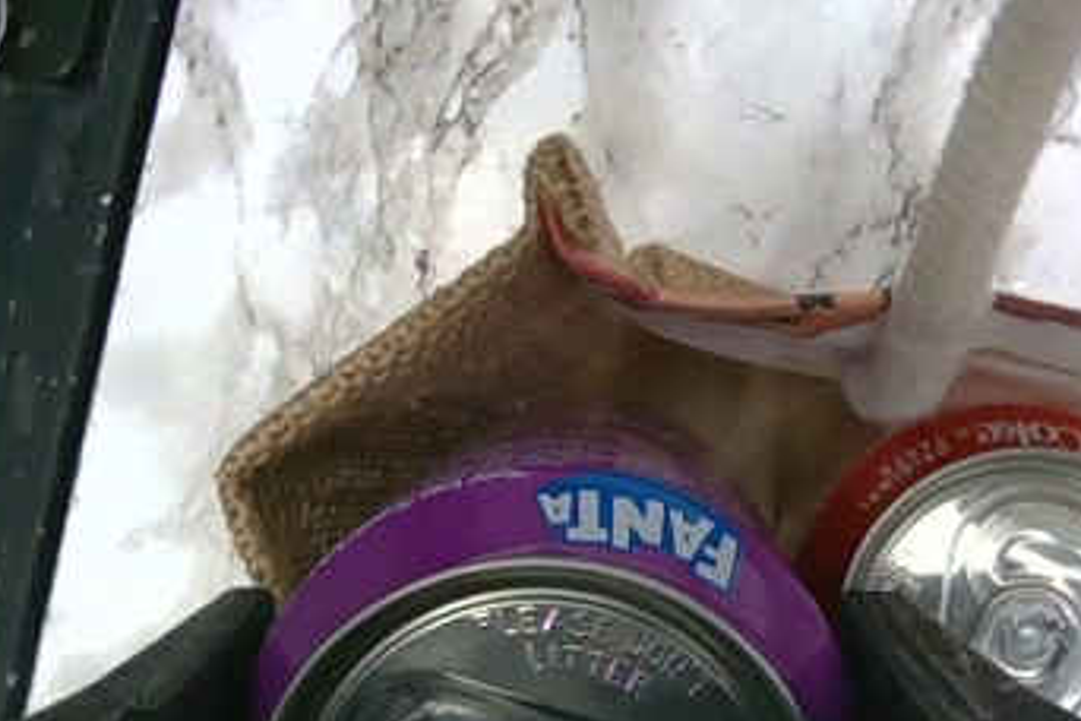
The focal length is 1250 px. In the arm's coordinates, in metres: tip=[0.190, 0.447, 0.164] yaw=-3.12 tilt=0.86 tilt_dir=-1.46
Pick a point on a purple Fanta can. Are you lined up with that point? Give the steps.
Purple Fanta can: pixel (646, 554)
Going straight down, the gripper lands at: (562, 610)
Gap right in the image ≈ 0.012 m
Gap up in the image ≈ 0.010 m
Image right, in the arm's axes = (cos(yaw), sin(yaw)) = (cos(-3.12), sin(-3.12)) = (-1.000, -0.022)
Image up, in the arm's axes = (-sin(yaw), cos(yaw)) = (0.022, -1.000)
Move = gap right × image right + gap up × image up = 0.012 × (-1.000, -0.022) + 0.010 × (0.022, -1.000) = (-0.012, -0.010) m
Goal = tip + move = (0.190, 0.447) + (-0.012, -0.010) = (0.178, 0.437) m
Length of the move = √((-0.012)² + (-0.010)²) = 0.016 m
Lined up (within 0.02 m)? 0.016 < 0.02, so yes
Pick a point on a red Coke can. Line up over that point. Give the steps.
Red Coke can: pixel (1025, 596)
Going straight down, the gripper lands at: (562, 610)
Gap right in the image ≈ 0.061 m
Gap up in the image ≈ -0.002 m
Image right, in the arm's axes = (cos(yaw), sin(yaw)) = (cos(-3.12), sin(-3.12)) = (-1.000, -0.022)
Image up, in the arm's axes = (-sin(yaw), cos(yaw)) = (0.022, -1.000)
Move = gap right × image right + gap up × image up = 0.061 × (-1.000, -0.022) + (-0.002) × (0.022, -1.000) = (-0.061, 0.001) m
Goal = tip + move = (0.190, 0.447) + (-0.061, 0.001) = (0.129, 0.448) m
Length of the move = √((-0.061)² + 0.001²) = 0.061 m
Lined up before moving (within 0.02 m)? 0.061 ≥ 0.02, so no
